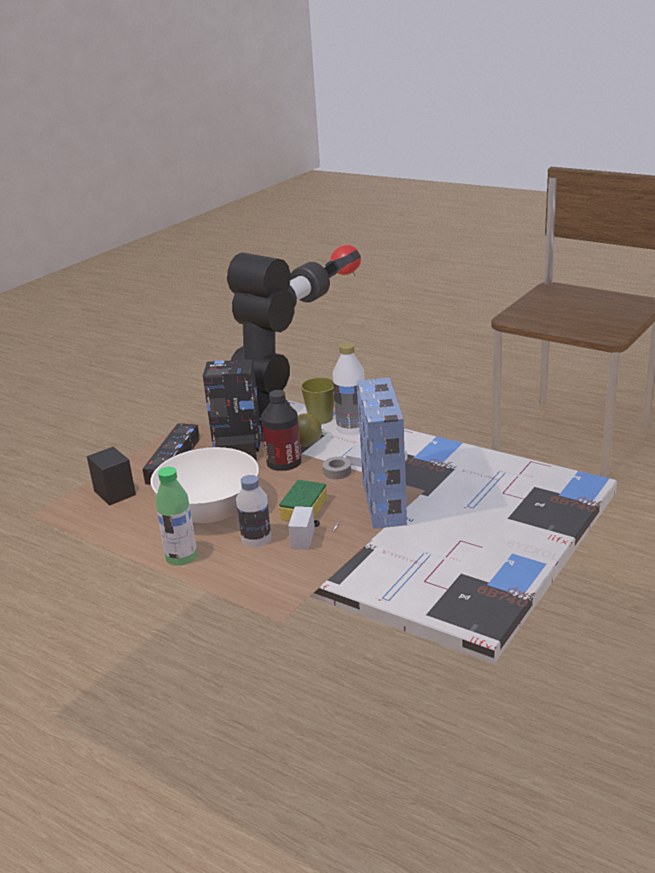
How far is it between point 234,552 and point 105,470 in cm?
30.7

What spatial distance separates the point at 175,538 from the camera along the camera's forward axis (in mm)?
1590

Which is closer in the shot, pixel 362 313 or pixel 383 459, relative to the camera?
pixel 383 459

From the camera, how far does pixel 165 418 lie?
3.616 meters

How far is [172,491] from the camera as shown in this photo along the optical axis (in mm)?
1560

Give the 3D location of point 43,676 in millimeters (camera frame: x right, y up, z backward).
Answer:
(-707, -599, -2409)

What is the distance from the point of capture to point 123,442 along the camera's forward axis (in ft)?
11.371

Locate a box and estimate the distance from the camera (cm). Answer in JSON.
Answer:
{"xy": [382, 452], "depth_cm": 160.3}

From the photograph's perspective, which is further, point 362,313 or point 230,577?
point 362,313

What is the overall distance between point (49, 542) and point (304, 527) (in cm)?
155.7

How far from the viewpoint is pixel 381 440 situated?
1592 millimetres

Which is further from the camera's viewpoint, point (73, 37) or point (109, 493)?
point (73, 37)

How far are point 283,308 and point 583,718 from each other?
1.136 meters

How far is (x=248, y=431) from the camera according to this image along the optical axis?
191.8 centimetres

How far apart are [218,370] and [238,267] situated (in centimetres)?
21.1

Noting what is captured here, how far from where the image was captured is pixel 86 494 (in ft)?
6.041

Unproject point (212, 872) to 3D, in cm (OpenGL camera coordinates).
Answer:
(-22.4, -85.0, -188.3)

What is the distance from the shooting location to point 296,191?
252.47 inches
